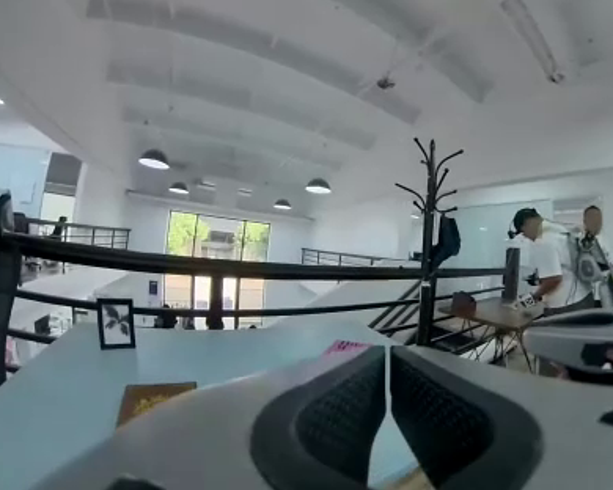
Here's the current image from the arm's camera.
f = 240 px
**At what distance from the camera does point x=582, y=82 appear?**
1.124m

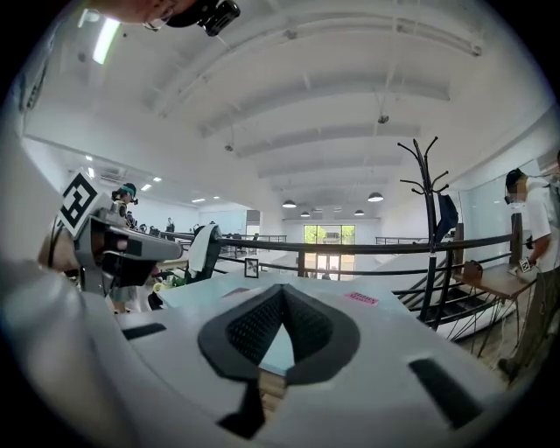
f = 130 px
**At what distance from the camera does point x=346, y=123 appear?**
2.653m

